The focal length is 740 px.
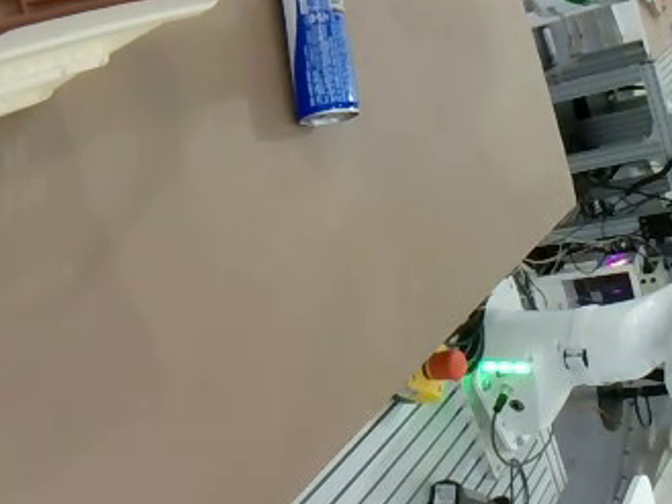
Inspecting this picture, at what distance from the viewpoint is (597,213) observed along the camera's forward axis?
281.3 centimetres

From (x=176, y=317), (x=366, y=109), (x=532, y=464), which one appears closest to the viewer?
(x=176, y=317)

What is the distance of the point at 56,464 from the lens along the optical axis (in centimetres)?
41.8

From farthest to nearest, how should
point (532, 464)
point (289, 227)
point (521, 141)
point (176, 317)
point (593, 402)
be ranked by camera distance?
point (593, 402) > point (532, 464) > point (521, 141) > point (289, 227) > point (176, 317)

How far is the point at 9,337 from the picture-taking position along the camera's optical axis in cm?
40.9

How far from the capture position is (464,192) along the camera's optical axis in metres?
0.837

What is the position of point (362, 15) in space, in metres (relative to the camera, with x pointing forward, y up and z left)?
(0.724, 0.239, -0.022)

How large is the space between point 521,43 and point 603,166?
1.907 metres

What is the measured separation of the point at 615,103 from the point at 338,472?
243.5 cm

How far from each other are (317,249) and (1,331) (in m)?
0.293

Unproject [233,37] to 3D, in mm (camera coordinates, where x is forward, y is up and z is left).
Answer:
(584, 173, 85)

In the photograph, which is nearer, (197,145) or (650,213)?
(197,145)

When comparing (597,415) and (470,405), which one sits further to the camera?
(597,415)

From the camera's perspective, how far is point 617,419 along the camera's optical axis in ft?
11.214

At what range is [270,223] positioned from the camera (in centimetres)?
59.4

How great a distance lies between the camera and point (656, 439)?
3.502 m

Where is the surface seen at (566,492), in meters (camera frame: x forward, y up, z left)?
(2.870, -1.003, -0.947)

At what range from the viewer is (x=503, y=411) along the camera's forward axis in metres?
1.046

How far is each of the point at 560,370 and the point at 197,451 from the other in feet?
2.104

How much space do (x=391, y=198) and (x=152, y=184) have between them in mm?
284

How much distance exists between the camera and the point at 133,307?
1.586 feet

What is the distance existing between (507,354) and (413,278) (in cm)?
34.9

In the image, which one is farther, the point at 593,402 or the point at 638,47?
the point at 593,402
